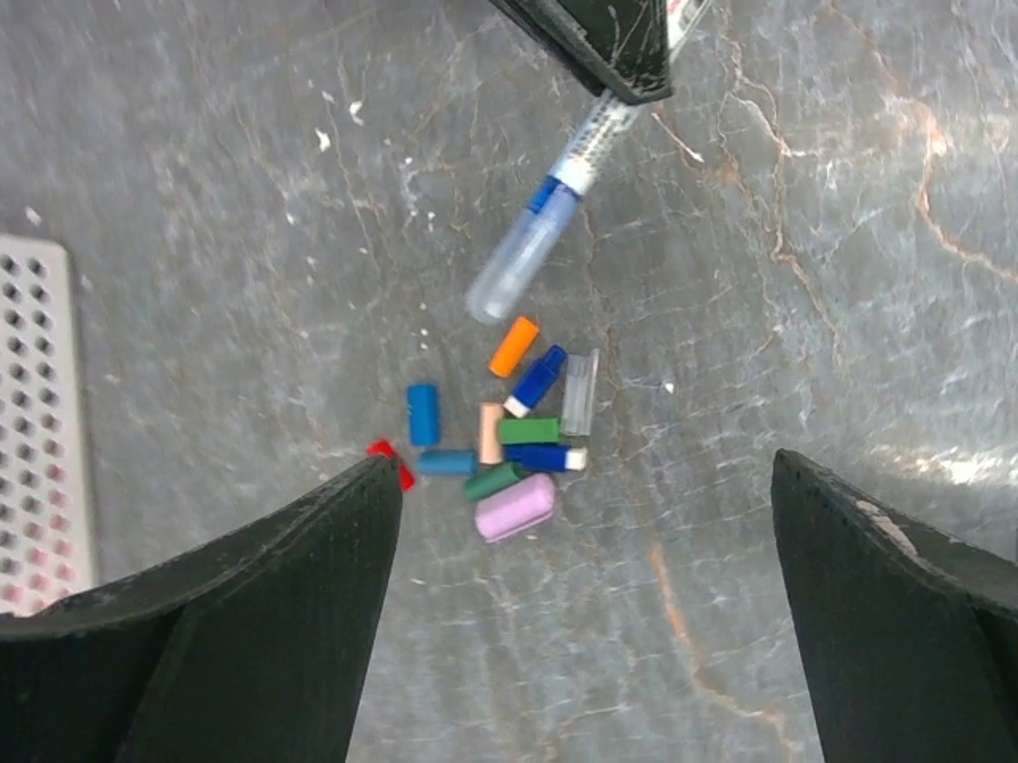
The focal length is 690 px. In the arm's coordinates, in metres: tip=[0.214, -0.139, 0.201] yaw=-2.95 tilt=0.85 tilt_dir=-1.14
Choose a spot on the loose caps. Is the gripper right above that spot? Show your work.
Loose caps: pixel (511, 453)
Where the gripper would land: (689, 396)
Gap right in the image ≈ -0.088 m
Gap up in the image ≈ -0.029 m
Image right, in the arm's axes = (cos(yaw), sin(yaw)) = (cos(-2.95), sin(-2.95)) = (-0.982, -0.190)
Image up, in the arm's axes = (-sin(yaw), cos(yaw)) = (0.190, -0.982)
Move = gap right × image right + gap up × image up = -0.088 × (-0.982, -0.190) + (-0.029) × (0.190, -0.982) = (0.081, 0.045) m
New position = tip + move = (0.214, -0.139) + (0.081, 0.045) = (0.295, -0.094) m
Distance to move = √(0.081² + 0.045²) = 0.093 m
Lined up (within 0.02 m)? 0.093 ≥ 0.02, so no
